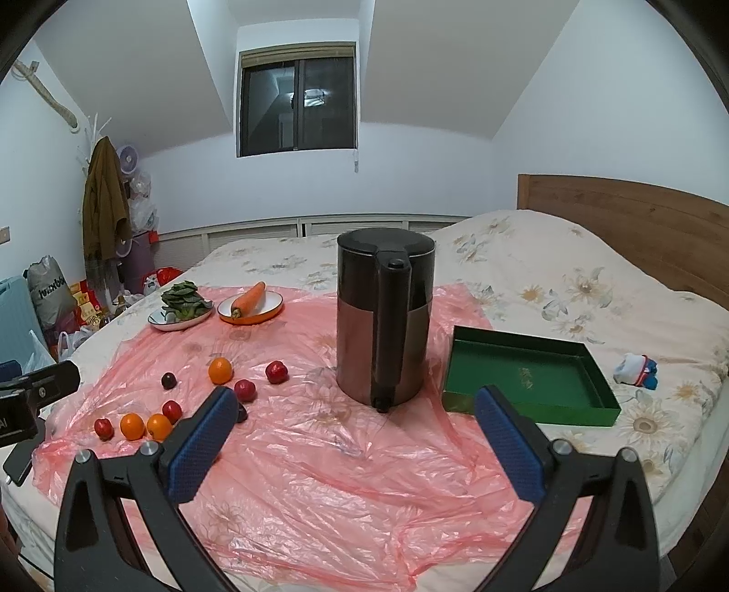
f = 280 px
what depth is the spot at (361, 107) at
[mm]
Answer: 1689 mm
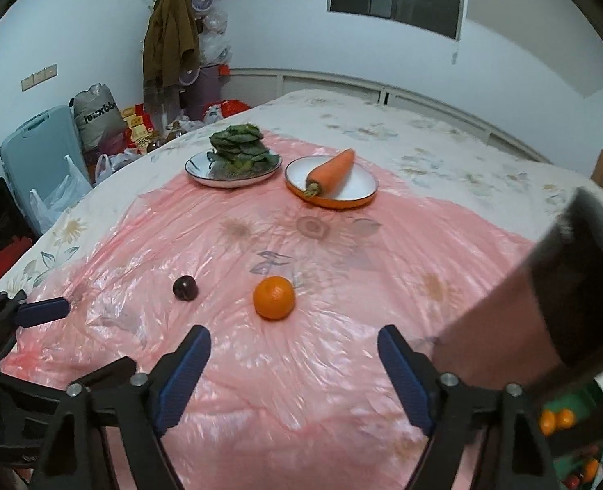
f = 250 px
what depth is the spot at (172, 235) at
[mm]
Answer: 313 mm
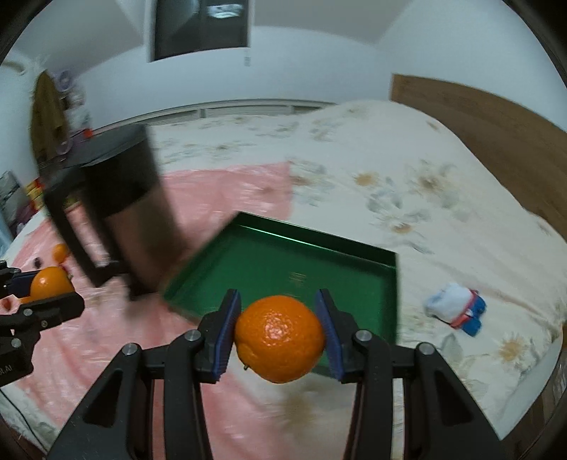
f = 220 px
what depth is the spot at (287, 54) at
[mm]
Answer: 1368 mm
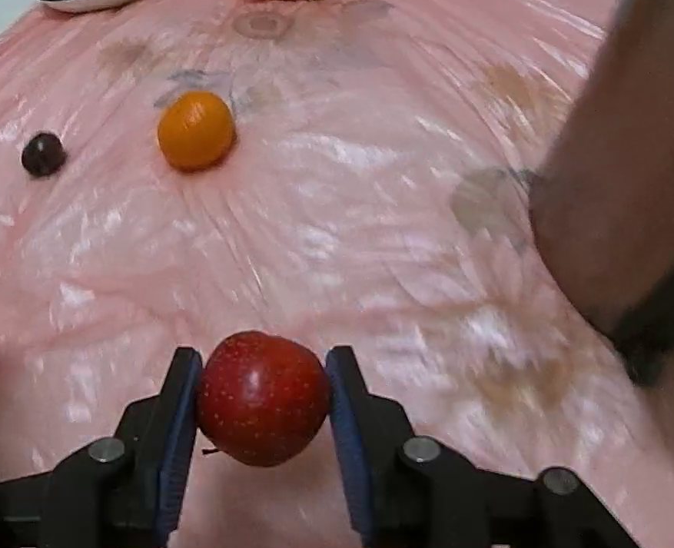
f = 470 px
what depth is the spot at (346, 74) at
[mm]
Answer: 286 mm
